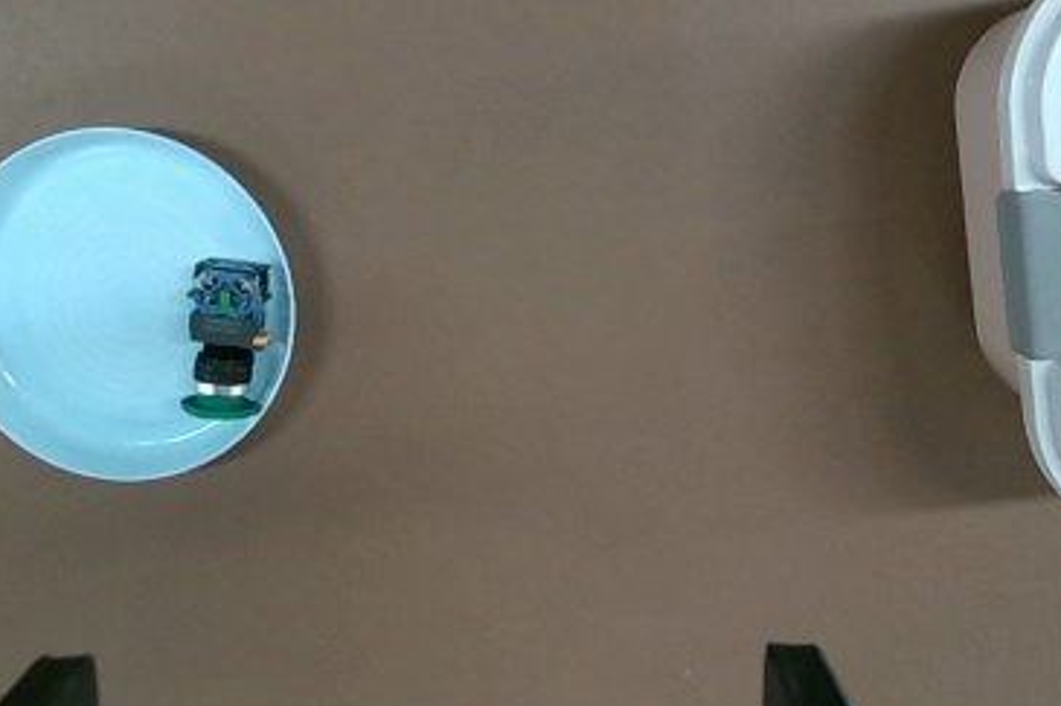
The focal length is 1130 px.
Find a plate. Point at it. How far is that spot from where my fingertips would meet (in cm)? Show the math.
Where the fingertips would meet: at (438, 670), depth ≈ 16.4 cm
Plate: at (77, 245), depth ≈ 58.6 cm
Ahead = object depth − fingertip depth = 58.6 − 16.4 = 42.2 cm
Right of the fingertips ≈ -21.5 cm
Down from the fingertips ≈ -6.2 cm
Distance = √(ahead² + right² + down²) = √(42.2² + (-21.5)² + (-6.2)²) = 47.8 cm
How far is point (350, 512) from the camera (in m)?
0.606
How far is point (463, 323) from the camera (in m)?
0.587
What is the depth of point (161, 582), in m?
0.616
